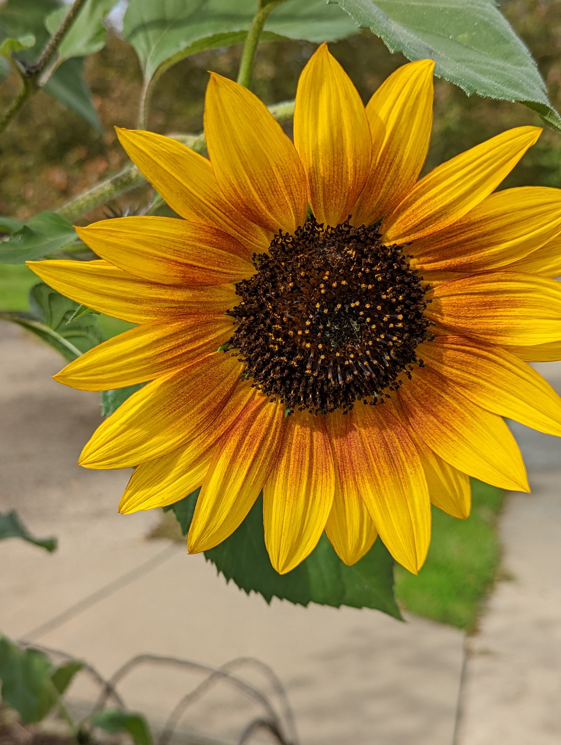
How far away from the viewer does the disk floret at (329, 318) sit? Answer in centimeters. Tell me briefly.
Close to 31.6cm.
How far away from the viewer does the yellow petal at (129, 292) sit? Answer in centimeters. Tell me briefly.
Close to 27.2cm.
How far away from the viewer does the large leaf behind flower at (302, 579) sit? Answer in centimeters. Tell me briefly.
Close to 33.9cm.
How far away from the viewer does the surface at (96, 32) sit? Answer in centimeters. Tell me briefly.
Close to 38.1cm.
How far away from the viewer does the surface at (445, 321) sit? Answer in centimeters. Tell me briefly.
Close to 30.0cm.
